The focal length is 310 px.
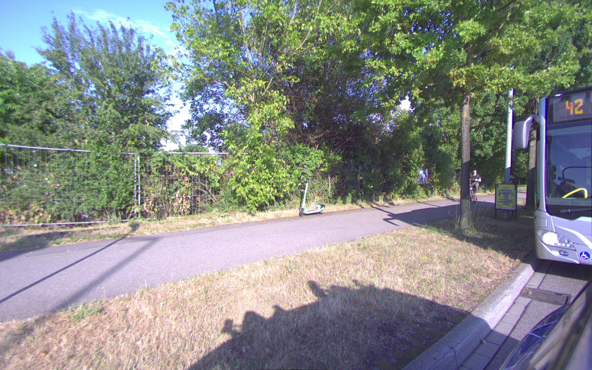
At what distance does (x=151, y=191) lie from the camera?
8.79 metres

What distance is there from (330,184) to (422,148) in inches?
313

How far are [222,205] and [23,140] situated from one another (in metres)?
4.95

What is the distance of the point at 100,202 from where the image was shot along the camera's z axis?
792cm

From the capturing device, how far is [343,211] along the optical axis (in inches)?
424

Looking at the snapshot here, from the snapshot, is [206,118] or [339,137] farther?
[339,137]

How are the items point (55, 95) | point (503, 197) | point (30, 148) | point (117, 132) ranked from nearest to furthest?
point (30, 148) → point (117, 132) → point (55, 95) → point (503, 197)

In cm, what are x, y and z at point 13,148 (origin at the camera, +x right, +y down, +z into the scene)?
(-671, -77, 737)

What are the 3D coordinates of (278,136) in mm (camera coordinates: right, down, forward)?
(-452, -1499, 10591)

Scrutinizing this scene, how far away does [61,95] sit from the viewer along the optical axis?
7.64 meters

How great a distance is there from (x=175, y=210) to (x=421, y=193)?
522 inches

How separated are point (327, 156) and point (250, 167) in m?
3.51

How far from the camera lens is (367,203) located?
509 inches

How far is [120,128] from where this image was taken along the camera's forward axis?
8.61 meters

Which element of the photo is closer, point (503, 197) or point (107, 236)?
point (107, 236)

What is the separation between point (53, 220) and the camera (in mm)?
8362

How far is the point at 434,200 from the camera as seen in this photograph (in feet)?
54.4

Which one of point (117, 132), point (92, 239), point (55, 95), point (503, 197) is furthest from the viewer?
point (503, 197)

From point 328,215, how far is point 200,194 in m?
4.24

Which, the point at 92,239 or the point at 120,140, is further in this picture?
the point at 120,140

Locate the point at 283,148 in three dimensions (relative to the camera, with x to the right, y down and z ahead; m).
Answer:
(-0.32, -1.16, 11.10)

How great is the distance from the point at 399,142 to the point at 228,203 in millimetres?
9292

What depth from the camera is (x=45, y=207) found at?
7465 mm
